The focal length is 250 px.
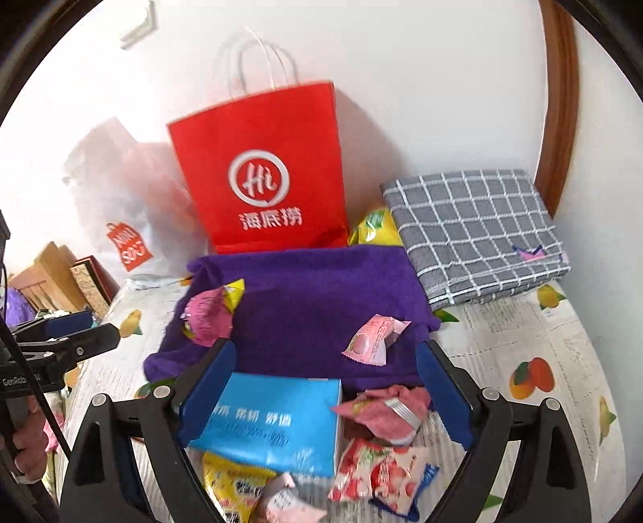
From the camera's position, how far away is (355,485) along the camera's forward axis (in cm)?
14.7

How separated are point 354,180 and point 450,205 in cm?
17.6

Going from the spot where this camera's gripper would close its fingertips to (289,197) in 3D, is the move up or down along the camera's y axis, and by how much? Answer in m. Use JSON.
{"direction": "up", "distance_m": 0.141}

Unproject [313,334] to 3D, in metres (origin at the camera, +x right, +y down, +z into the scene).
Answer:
(-0.016, 0.075, 0.301)

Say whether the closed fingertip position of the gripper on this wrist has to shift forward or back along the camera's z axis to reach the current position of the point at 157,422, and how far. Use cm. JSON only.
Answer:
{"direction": "back", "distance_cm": 7.9}

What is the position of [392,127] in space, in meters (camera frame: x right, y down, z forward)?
(0.111, -0.246, 0.354)

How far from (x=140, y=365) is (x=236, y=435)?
0.235 metres

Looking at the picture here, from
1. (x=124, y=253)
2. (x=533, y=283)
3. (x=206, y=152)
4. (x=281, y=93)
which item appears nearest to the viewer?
(x=281, y=93)

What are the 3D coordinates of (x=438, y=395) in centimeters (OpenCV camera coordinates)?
(4.3, 4.7, 8.1)

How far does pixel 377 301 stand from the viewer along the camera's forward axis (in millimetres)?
325

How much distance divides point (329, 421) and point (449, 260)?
26.0 centimetres

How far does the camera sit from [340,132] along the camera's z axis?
1.196 feet

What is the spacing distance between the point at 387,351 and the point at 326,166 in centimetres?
23.8

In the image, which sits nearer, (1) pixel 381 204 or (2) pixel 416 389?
(2) pixel 416 389

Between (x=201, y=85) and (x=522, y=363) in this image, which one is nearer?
(x=522, y=363)

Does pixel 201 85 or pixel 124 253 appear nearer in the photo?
pixel 201 85

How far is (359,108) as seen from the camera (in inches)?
13.13

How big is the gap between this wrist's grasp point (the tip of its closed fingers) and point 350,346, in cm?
15.8

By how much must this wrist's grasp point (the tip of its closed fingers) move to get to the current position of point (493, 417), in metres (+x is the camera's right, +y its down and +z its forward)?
(0.050, 0.007, -0.076)

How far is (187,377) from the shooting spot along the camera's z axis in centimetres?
7.3

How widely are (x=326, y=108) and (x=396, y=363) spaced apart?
0.300 m

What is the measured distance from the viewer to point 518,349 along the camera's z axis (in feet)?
0.783

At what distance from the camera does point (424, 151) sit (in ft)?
1.244

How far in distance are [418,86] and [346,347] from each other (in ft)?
1.352

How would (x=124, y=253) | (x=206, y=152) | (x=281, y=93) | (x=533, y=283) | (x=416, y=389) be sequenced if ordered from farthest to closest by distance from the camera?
(x=124, y=253) > (x=533, y=283) > (x=206, y=152) > (x=281, y=93) > (x=416, y=389)

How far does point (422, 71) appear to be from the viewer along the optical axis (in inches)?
10.93

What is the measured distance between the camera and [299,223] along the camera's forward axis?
1.164 feet
